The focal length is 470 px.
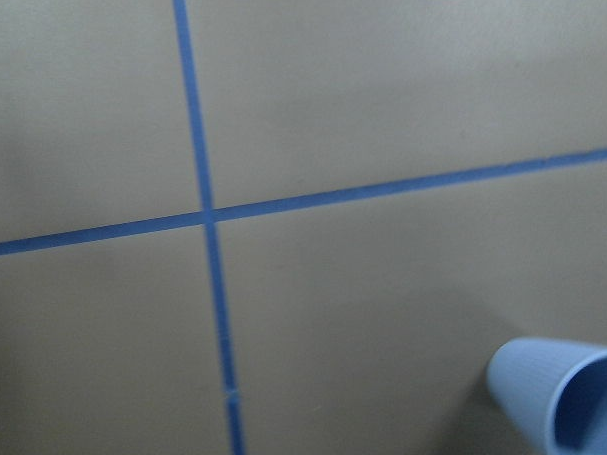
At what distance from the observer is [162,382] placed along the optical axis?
0.35m

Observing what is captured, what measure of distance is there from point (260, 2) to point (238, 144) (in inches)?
4.56

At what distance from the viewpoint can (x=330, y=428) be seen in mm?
349

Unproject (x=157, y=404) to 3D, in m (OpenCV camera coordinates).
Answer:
(-0.109, 0.132, 0.347)

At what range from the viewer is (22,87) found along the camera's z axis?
1.177 feet

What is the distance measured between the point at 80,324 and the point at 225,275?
0.12m

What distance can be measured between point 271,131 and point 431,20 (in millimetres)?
156

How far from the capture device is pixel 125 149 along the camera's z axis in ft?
1.18

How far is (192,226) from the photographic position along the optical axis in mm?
356

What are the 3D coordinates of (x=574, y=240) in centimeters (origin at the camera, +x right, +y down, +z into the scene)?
(21.1, 1.0, 36.5)

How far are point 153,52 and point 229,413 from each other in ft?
0.93

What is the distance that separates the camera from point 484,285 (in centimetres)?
36.0

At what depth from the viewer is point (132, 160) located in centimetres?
35.8

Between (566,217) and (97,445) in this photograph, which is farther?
(566,217)

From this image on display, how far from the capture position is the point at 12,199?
1.158ft

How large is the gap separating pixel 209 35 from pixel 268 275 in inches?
7.66

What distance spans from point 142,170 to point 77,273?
0.303ft

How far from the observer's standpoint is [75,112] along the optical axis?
0.36 metres

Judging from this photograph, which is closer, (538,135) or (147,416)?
(147,416)

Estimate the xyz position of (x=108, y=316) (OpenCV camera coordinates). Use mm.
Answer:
(-147, 67, 350)
